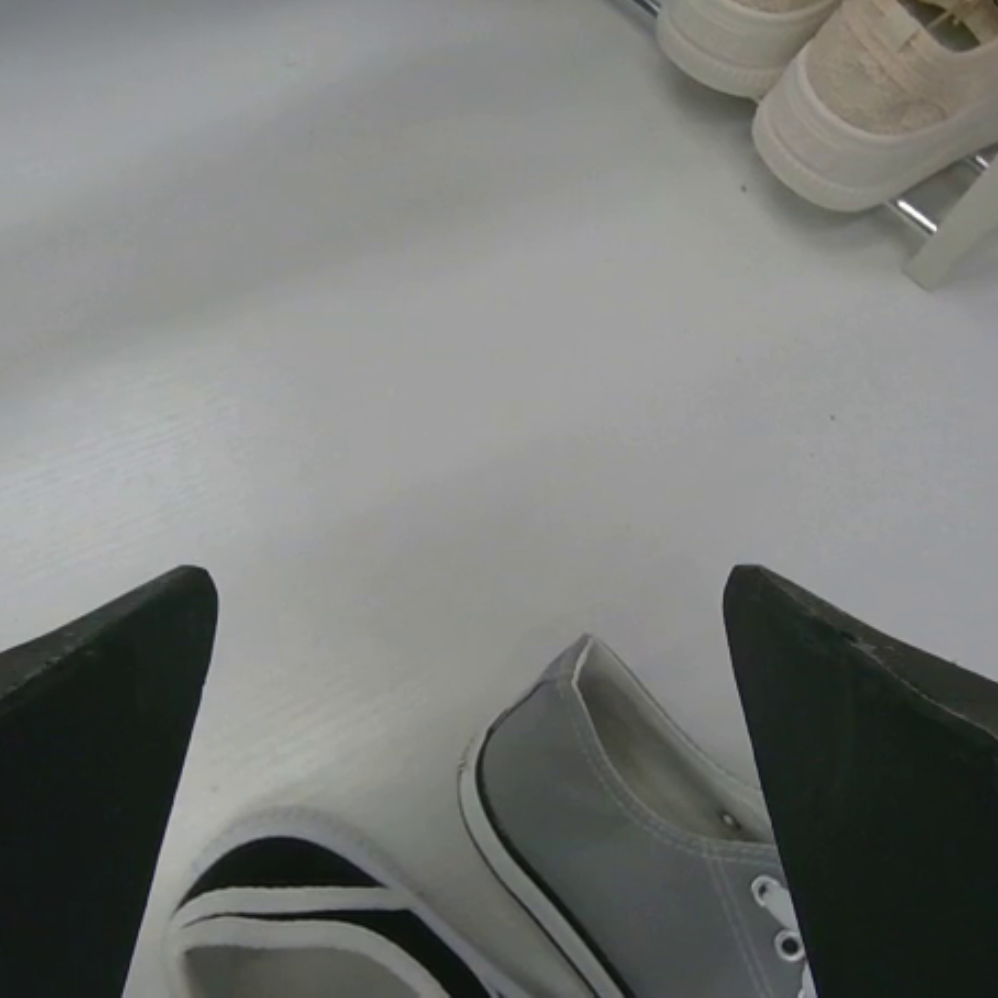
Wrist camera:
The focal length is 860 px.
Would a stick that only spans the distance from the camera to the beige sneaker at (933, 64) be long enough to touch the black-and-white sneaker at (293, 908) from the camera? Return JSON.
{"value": "yes"}
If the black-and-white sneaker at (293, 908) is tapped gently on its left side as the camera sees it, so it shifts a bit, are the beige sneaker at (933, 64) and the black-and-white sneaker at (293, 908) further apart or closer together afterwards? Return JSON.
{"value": "closer together"}
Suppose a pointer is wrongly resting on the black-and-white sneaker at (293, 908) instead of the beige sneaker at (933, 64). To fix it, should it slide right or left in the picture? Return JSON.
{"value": "right"}
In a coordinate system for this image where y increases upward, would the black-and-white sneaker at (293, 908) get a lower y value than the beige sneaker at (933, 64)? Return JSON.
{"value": "yes"}
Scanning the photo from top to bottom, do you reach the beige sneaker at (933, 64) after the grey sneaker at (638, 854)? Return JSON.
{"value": "no"}
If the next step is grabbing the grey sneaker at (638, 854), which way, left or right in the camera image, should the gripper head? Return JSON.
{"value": "right"}
